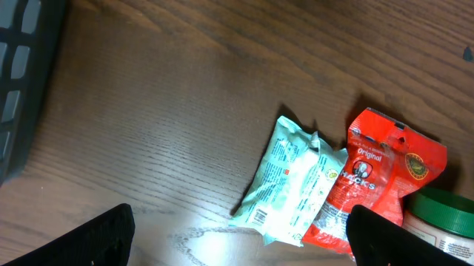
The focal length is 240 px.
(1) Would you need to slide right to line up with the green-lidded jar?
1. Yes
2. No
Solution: 1. Yes
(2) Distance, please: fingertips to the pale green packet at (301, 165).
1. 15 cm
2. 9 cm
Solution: 1. 15 cm
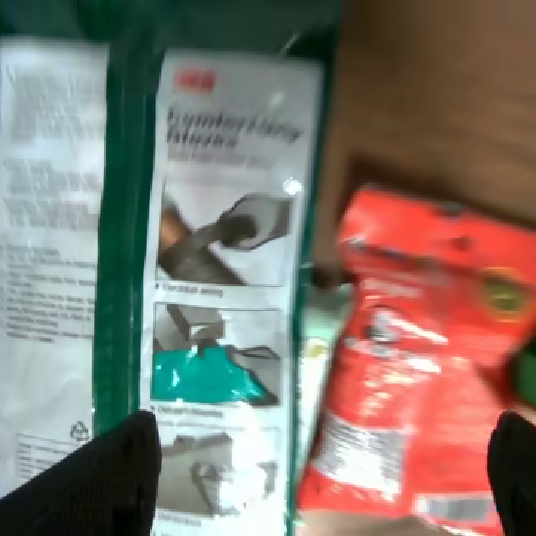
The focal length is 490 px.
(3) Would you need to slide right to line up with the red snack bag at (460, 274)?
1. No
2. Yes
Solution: 2. Yes
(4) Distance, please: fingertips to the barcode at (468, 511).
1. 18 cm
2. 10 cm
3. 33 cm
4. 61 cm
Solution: 1. 18 cm
